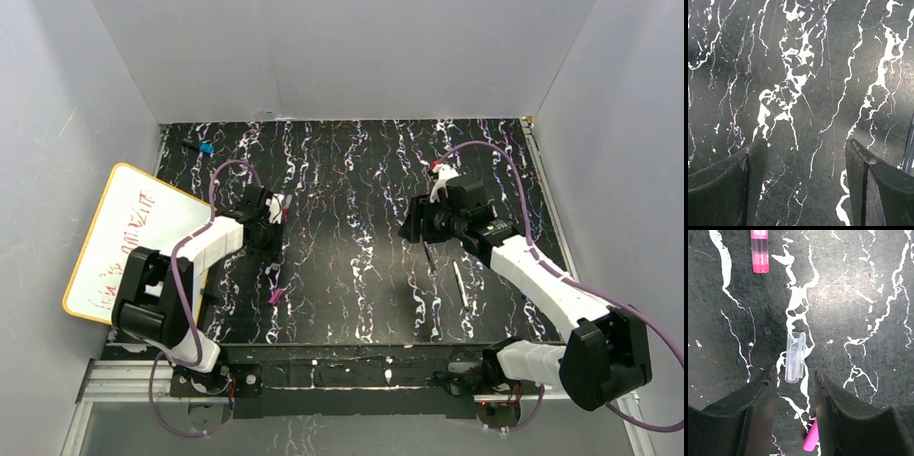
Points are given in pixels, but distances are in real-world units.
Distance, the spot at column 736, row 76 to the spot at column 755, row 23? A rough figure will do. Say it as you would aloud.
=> Eight centimetres.
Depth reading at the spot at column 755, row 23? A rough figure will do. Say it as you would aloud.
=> Thirty-one centimetres.
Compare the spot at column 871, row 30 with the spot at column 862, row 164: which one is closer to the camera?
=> The spot at column 862, row 164.
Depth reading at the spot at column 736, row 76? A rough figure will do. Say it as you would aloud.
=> Thirty-three centimetres.
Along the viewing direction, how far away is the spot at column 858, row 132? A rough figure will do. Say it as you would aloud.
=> Twenty-six centimetres.
